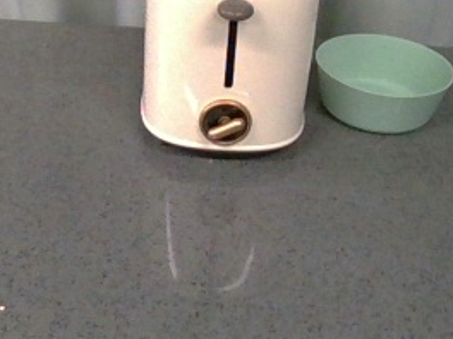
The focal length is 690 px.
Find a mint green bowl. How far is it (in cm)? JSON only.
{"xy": [385, 69], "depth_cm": 66.7}
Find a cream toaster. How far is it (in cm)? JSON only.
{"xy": [232, 4], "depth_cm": 45.9}
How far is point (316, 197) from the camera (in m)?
0.519
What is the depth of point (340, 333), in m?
0.406
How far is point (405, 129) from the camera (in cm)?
59.1
